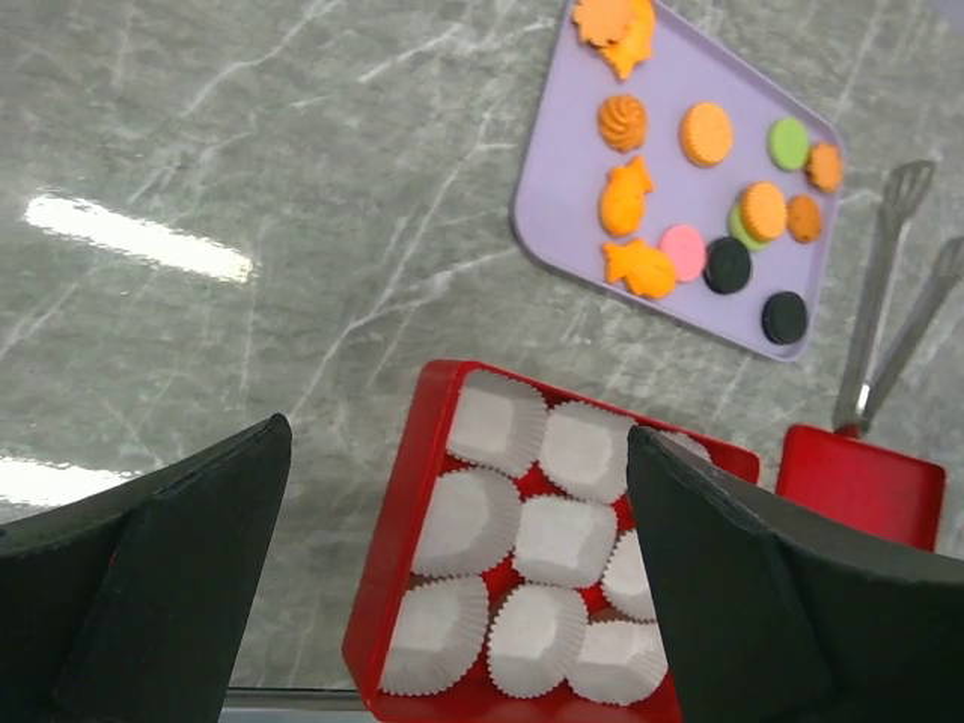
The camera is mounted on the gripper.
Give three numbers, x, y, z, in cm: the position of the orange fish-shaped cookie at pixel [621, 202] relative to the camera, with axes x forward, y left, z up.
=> [42.3, -10.2, 11.7]
